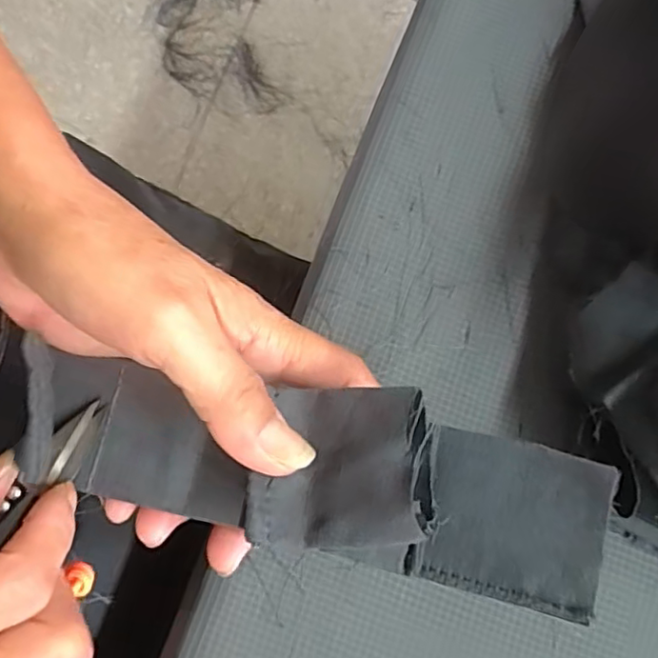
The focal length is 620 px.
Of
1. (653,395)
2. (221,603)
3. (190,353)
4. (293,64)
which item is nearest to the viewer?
(190,353)

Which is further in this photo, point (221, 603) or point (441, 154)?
point (441, 154)

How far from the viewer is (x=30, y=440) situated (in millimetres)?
178

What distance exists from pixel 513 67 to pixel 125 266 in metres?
0.238

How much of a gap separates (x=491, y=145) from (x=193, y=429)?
0.662ft

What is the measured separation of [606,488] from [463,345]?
0.124 metres

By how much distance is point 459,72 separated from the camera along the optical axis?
1.010 feet

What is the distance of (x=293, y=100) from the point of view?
119.7 centimetres

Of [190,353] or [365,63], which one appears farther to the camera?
[365,63]

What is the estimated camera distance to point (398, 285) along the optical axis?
0.287m

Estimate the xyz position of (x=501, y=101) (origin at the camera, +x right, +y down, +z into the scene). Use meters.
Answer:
(0.085, -0.113, 0.305)

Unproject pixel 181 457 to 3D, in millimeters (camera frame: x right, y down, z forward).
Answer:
(-48, 42, 201)

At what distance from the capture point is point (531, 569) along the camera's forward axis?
0.561ft

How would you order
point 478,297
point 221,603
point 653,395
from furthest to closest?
point 478,297, point 221,603, point 653,395

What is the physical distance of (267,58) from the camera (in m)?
1.218

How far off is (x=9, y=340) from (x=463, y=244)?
21.9 cm

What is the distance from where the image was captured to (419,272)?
0.289 metres

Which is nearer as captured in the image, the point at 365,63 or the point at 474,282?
the point at 474,282

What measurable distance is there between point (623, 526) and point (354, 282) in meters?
0.159

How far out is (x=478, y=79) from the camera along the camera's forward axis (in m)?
0.306

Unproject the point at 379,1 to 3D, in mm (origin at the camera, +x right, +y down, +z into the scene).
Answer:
(103, -669, 1262)

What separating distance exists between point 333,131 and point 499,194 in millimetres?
947

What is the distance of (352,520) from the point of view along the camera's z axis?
16.2 cm
